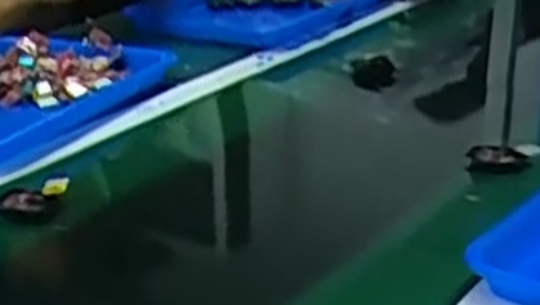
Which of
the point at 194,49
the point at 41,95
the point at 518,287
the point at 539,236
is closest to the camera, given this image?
the point at 518,287

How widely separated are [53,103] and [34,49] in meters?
0.122

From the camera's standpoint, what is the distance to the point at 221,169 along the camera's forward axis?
2.310m

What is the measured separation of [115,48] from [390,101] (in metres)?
0.521

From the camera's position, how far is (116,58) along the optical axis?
1.094m

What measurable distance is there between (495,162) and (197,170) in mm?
1496

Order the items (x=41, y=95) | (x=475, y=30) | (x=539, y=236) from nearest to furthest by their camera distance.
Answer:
(x=539, y=236)
(x=41, y=95)
(x=475, y=30)

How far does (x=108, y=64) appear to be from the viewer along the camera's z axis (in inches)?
42.63

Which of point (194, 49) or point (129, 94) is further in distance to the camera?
point (194, 49)

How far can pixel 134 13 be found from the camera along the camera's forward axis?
125.3 cm

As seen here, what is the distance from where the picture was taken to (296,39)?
1.190 meters

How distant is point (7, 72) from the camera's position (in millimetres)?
1033

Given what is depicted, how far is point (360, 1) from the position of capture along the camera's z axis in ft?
4.471

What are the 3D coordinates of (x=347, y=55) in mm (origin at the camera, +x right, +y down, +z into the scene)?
(112, -138, 1439)

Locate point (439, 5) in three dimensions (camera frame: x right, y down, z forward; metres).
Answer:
(0.235, -0.203, 1.392)

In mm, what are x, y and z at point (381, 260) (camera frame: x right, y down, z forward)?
(85, 82, 756)

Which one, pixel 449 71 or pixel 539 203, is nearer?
pixel 539 203

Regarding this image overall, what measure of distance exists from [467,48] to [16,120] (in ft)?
2.653

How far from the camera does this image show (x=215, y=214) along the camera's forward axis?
8.249ft

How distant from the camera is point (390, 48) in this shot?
1444mm

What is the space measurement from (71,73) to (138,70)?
6.9cm

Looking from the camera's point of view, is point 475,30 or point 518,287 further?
point 475,30

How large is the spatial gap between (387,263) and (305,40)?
49.8 centimetres
